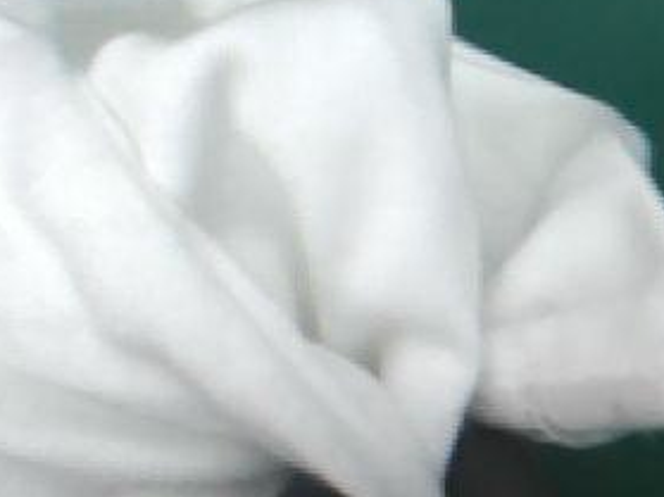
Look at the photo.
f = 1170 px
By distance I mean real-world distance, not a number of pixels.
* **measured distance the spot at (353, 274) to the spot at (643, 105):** 7.5 cm
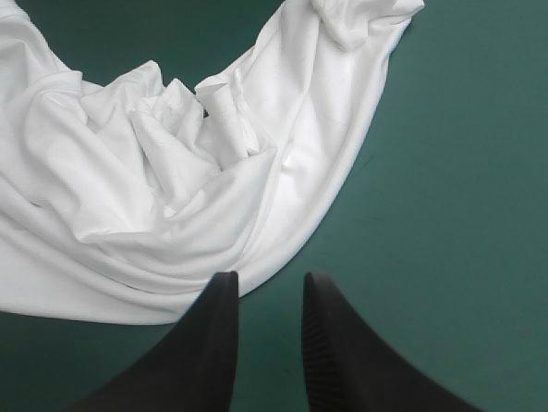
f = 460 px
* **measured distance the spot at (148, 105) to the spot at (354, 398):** 33.5 cm
